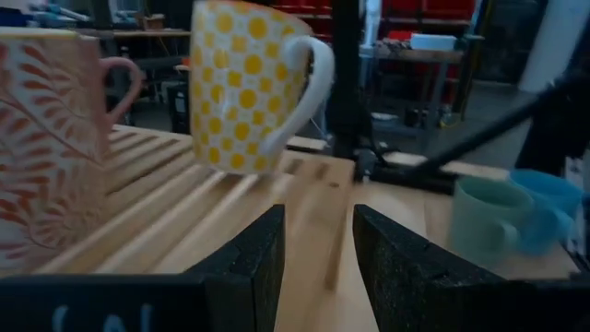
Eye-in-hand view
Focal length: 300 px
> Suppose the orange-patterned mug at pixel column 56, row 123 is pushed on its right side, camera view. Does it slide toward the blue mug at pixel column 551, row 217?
no
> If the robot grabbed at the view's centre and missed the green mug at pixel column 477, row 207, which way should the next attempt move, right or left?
right
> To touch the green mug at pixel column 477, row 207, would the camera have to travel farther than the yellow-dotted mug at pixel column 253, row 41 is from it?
yes
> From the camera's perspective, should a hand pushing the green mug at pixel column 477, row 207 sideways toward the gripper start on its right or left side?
right
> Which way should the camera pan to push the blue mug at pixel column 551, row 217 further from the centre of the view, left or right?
left
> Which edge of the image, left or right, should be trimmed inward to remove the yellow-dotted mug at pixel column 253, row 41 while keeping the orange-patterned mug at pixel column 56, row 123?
right
